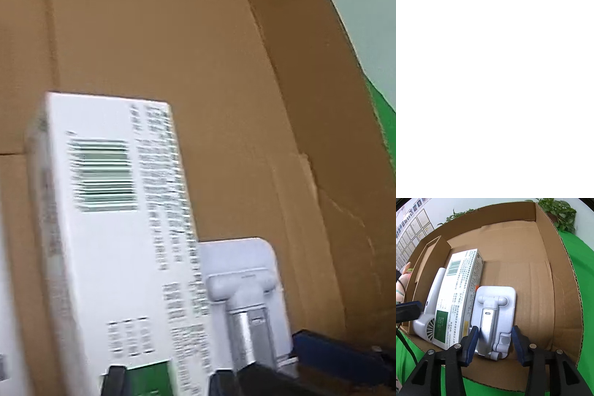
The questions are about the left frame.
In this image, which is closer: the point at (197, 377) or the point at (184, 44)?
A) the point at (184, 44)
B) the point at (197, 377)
B
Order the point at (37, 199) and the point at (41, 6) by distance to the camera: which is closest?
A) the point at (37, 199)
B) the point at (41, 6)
A
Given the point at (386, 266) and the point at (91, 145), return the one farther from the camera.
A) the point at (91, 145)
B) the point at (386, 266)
B
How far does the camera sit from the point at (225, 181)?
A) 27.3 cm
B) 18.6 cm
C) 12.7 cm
A
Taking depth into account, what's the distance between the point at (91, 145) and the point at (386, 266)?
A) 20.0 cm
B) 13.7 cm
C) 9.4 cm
A
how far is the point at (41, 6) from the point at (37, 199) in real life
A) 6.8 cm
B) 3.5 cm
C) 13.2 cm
C
